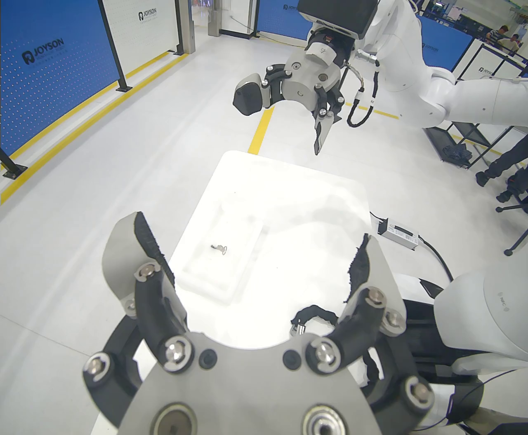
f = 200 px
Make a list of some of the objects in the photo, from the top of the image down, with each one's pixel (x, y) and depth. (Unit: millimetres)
- white partition panel: [238, 16]; 3632 mm
- blue partition panel: [282, 17]; 3738 mm
- white partition panel: [142, 31]; 2196 mm
- blue partition panel: [443, 46]; 3366 mm
- white power adapter: [388, 228]; 1422 mm
- clear plastic tray: [214, 269]; 519 mm

